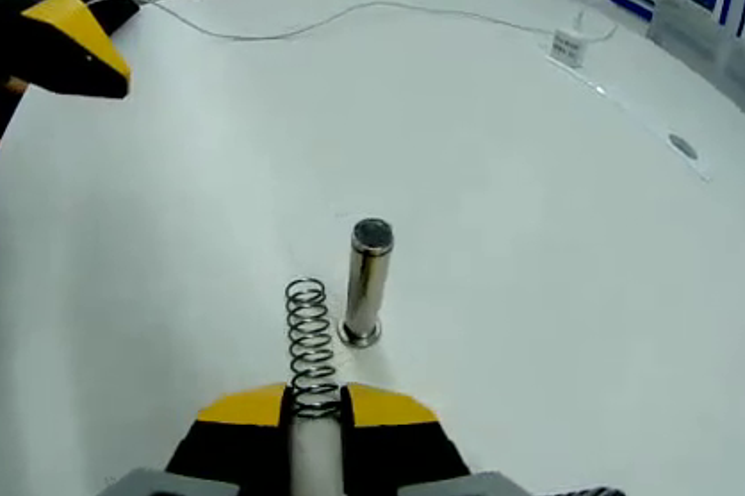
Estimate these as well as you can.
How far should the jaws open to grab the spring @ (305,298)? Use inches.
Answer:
0.6 inches.
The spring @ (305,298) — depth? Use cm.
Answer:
14.8 centimeters.
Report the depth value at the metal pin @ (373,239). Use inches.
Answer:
3.7 inches.
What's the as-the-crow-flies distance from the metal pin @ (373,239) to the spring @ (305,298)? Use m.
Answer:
0.063 meters.
